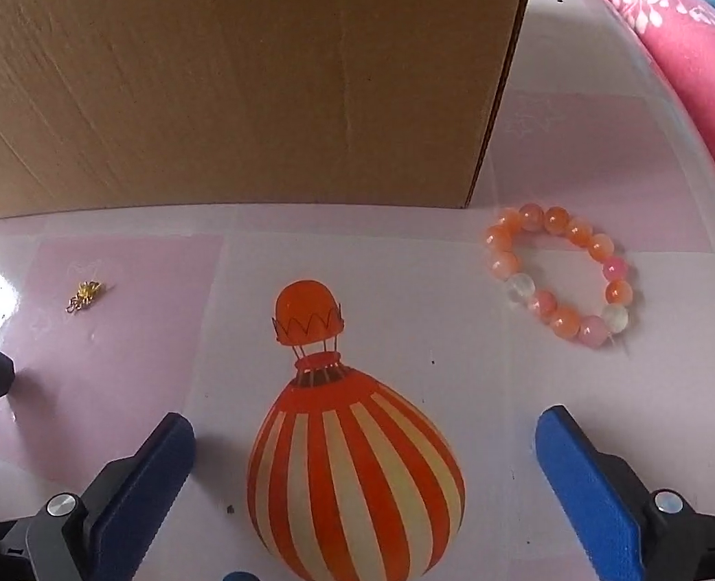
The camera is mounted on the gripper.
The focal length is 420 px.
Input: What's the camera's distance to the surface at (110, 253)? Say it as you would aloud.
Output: Six inches.
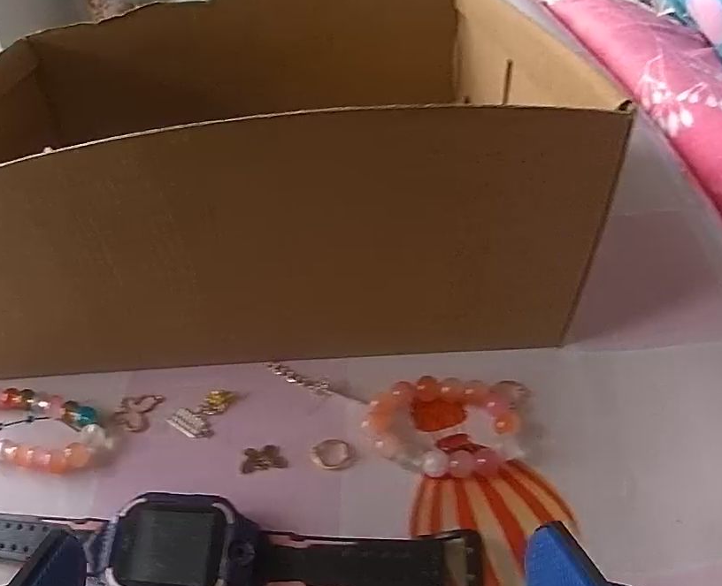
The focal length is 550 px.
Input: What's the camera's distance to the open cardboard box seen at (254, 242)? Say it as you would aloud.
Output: Seven inches.
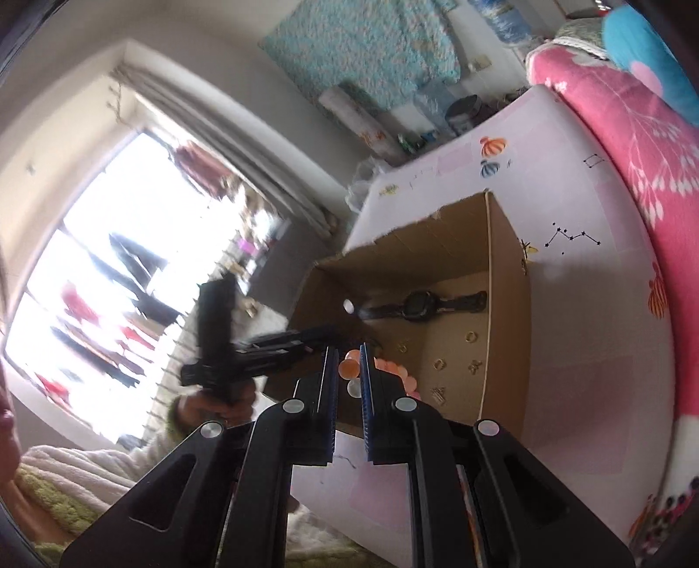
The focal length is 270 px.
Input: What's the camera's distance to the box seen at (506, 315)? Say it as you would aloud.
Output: Seven inches.
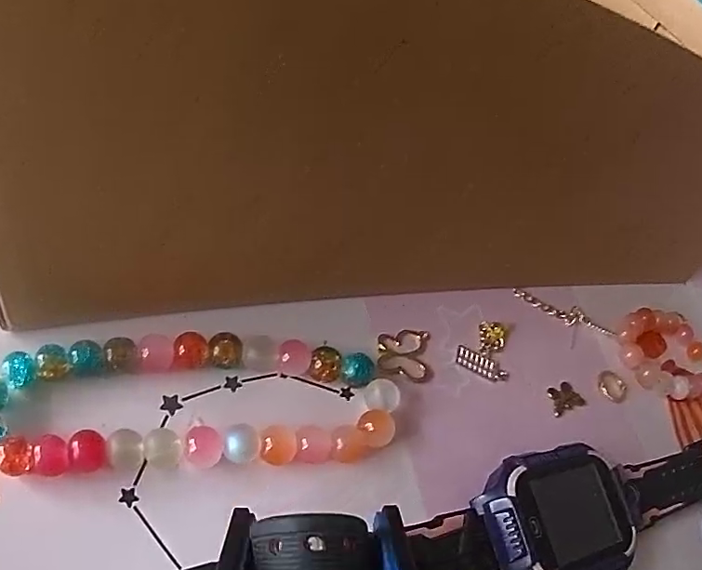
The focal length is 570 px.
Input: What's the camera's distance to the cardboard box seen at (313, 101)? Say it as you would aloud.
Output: Four inches.
